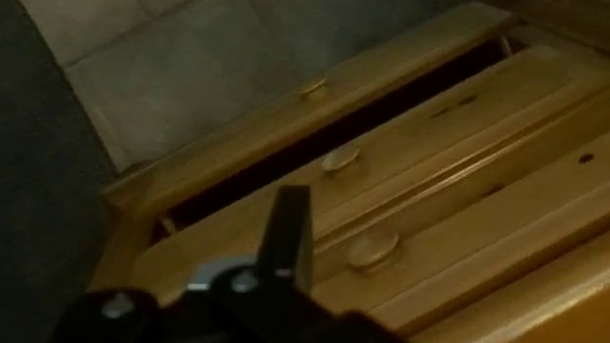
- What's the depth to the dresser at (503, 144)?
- 0.624 m.
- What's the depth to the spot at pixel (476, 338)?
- 0.367 m.
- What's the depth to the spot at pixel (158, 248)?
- 0.815 m.
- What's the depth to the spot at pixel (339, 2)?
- 1.141 m.
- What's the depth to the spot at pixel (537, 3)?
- 0.972 m.
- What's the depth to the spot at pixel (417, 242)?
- 0.543 m.
